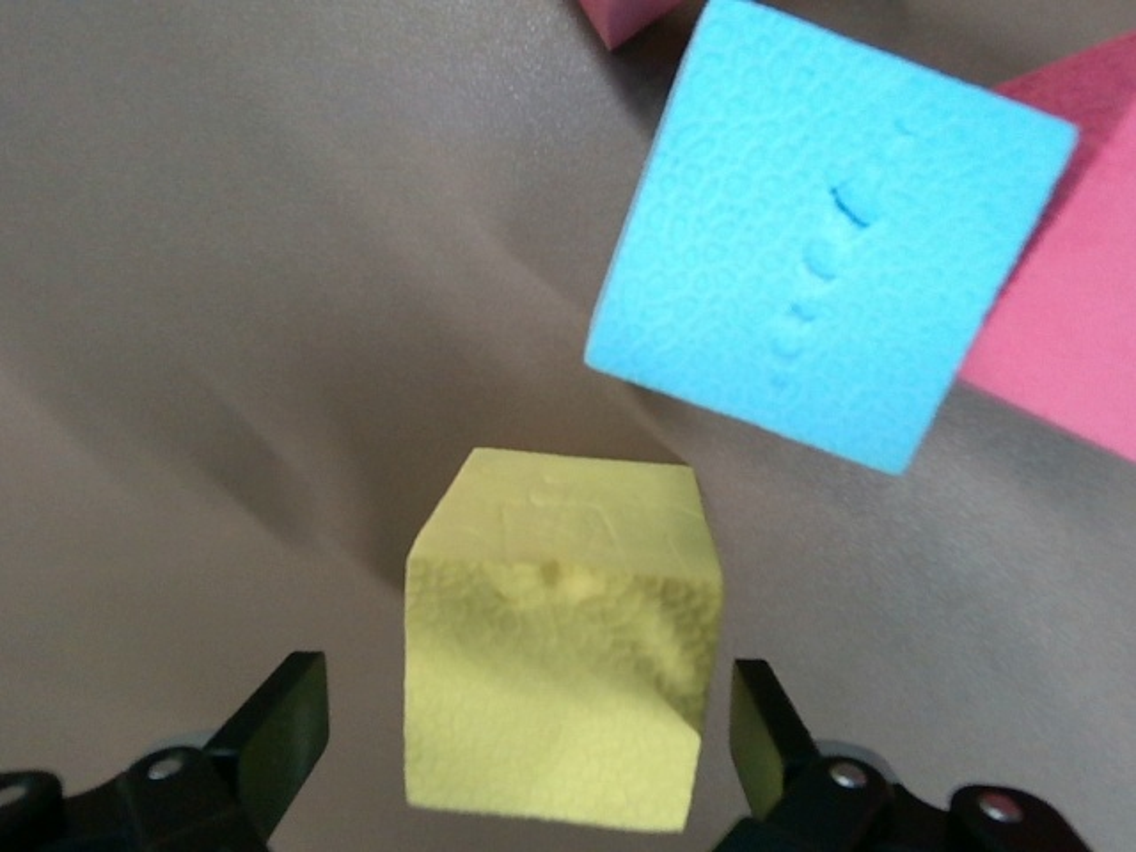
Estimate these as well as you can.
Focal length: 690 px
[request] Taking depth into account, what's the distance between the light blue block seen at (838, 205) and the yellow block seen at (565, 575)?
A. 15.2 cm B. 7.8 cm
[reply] B. 7.8 cm
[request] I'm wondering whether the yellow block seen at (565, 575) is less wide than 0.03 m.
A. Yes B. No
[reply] B. No
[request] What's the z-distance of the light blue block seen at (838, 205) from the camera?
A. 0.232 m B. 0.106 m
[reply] B. 0.106 m
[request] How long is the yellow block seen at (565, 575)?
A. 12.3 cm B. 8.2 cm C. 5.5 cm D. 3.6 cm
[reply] B. 8.2 cm
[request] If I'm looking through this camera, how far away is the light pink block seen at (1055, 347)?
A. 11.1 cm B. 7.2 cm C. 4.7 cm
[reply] A. 11.1 cm
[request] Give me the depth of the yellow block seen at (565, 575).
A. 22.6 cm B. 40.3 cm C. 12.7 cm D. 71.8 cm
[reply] C. 12.7 cm
